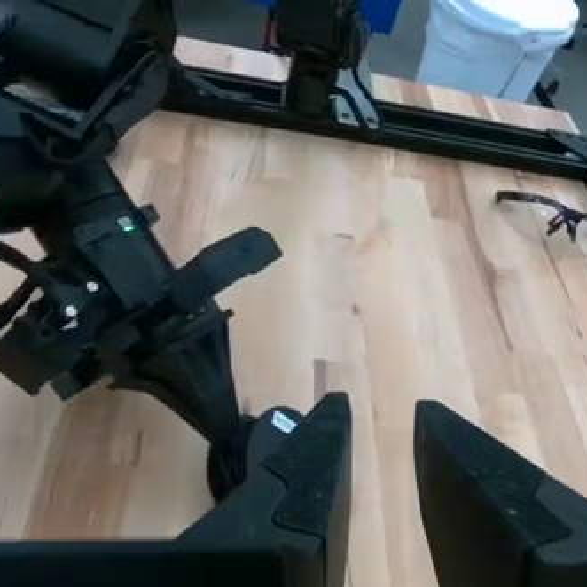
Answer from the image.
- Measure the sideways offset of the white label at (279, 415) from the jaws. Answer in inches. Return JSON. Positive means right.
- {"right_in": -1.8}
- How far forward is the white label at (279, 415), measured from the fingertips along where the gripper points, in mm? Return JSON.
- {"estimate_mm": 244}
